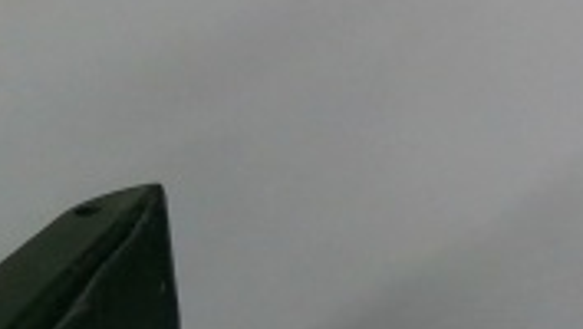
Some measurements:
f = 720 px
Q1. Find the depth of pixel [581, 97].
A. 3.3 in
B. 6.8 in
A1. B

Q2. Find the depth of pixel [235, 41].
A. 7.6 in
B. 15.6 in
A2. A

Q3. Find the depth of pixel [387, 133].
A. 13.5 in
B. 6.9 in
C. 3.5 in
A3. B

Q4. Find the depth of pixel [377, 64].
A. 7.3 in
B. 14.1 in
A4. A

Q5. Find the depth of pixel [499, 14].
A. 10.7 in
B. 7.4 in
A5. B

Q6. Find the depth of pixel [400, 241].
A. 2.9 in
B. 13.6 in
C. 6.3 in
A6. C

